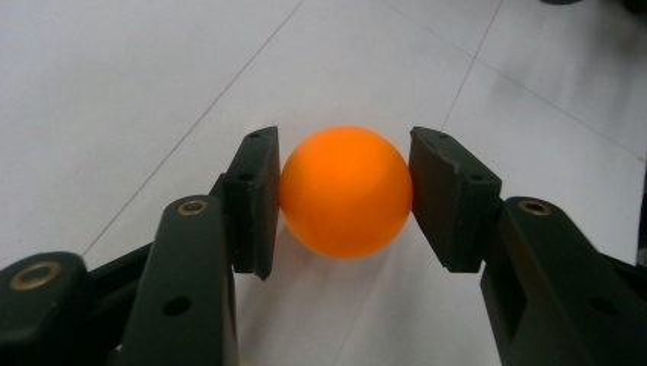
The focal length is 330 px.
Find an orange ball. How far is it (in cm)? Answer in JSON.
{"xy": [345, 189], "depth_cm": 7.7}
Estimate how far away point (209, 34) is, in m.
0.150
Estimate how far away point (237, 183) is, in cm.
7.5
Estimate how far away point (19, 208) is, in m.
0.111
